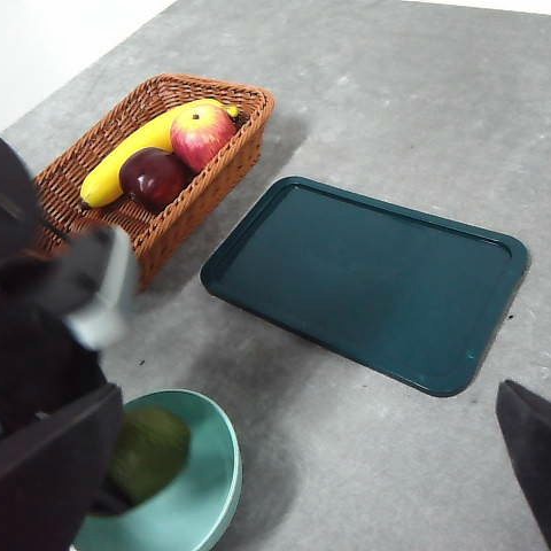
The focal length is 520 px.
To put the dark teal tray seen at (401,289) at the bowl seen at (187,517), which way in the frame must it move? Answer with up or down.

down

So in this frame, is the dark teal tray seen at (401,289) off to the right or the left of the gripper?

right

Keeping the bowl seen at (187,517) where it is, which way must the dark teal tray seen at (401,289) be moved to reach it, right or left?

left

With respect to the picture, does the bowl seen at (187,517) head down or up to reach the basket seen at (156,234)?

up

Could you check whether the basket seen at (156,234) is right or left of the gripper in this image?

left

